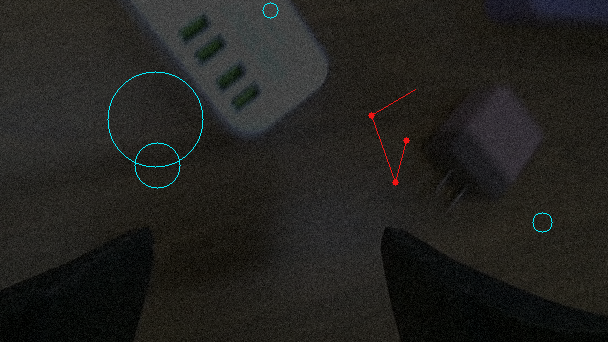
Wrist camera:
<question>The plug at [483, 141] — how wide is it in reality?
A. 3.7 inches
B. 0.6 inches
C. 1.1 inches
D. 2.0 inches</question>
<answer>D</answer>
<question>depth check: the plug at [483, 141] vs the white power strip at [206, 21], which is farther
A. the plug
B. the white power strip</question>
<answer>A</answer>
